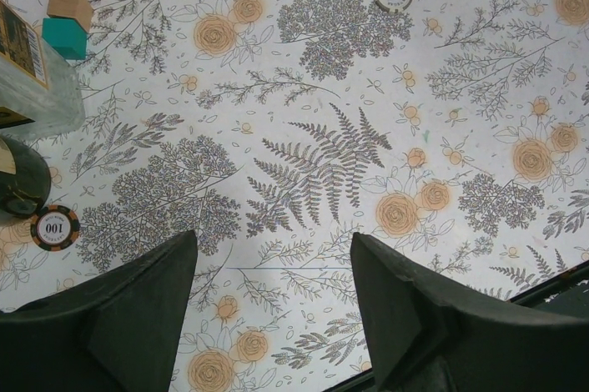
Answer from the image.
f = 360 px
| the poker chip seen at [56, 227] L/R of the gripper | Left. |
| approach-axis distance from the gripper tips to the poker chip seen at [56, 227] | 9 cm. |
